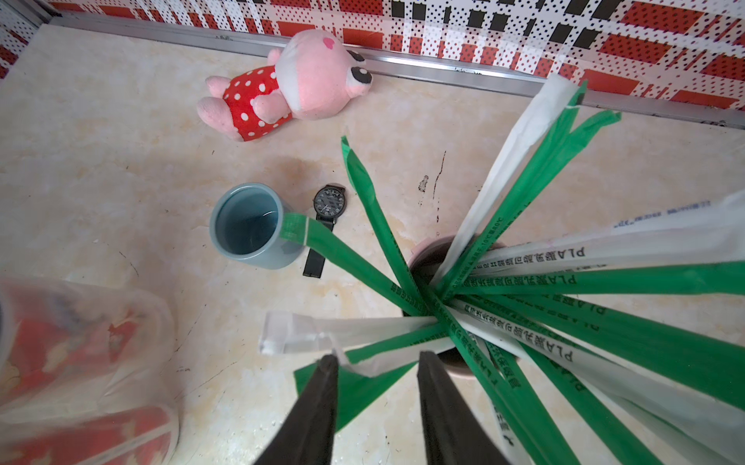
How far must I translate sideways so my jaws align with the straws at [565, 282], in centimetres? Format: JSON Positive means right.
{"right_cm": 10.5}
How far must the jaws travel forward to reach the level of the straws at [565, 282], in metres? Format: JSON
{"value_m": 0.056}
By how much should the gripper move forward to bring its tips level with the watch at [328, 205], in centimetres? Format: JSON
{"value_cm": 24.2}
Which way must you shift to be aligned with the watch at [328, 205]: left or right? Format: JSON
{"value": "left"}
